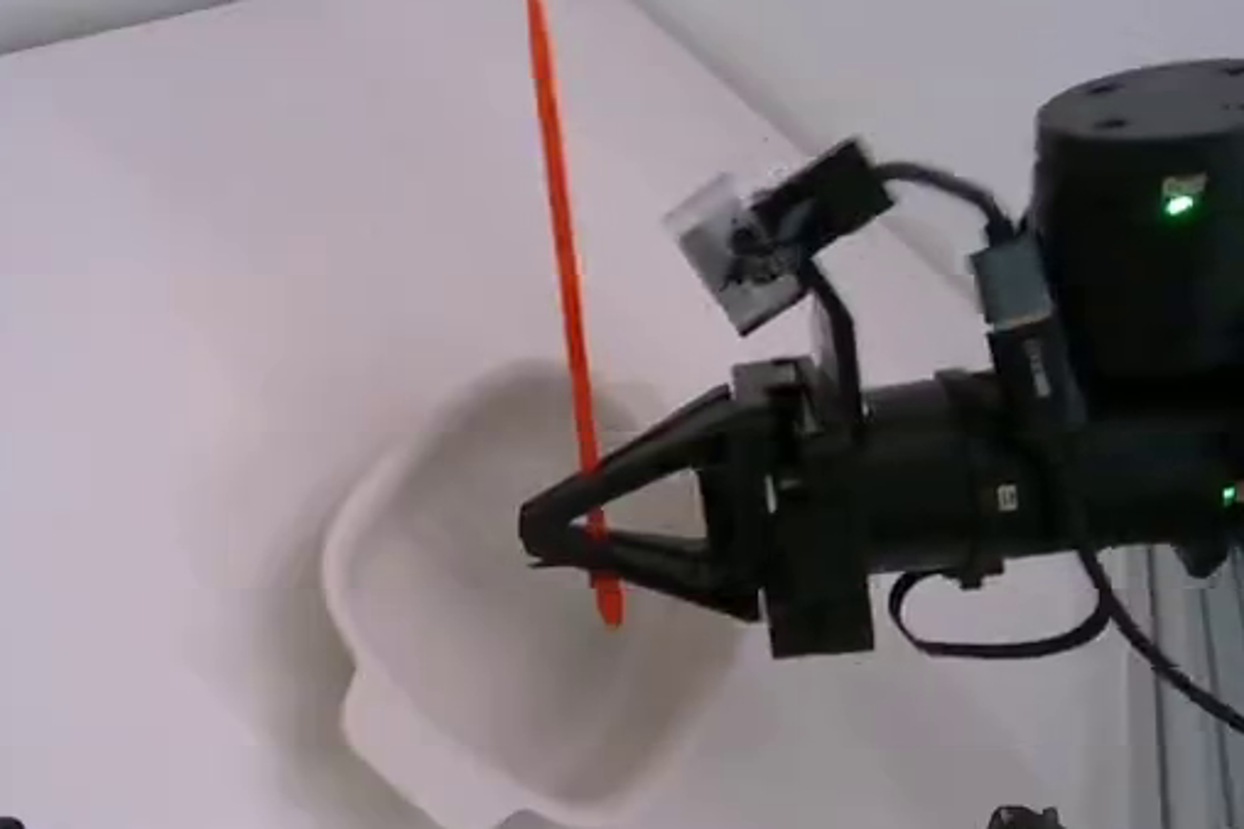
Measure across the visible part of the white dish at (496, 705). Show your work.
True size ≈ 14.6 cm
Edges: (388, 453), (626, 811)
Size in pixels = √((626 − 388)² + (811 − 453)²) = 430 px
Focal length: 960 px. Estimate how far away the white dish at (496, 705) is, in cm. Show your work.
Distance from the camera = focal length × true size / size in pixels = 960 × 14.6 / 430 = 32.6 cm
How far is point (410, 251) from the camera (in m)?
0.476
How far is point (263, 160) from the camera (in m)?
0.460
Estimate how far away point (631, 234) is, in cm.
59.2
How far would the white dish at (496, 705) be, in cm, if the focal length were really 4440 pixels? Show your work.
Distance from the camera = focal length × true size / size in pixels = 4440 × 14.6 / 430 = 150.8 cm
